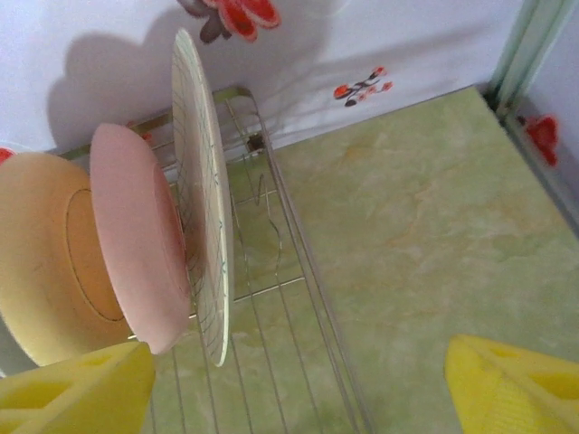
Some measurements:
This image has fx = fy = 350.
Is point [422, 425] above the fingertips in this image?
No.
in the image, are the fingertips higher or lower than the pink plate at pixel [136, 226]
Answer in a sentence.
The fingertips are lower in the image.
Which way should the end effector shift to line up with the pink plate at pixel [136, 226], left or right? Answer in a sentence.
In this image, the pink plate at pixel [136, 226] sits on the gripper's left.
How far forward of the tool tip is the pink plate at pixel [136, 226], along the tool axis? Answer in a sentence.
The pink plate at pixel [136, 226] lies ahead of the gripper tips, along the gripper axis, by 14 cm.
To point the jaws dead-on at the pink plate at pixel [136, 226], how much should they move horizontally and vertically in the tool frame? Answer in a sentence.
The in-plane displacement from the gripper axis to the pink plate at pixel [136, 226] amounts to 10 cm to the left and 3 cm down.
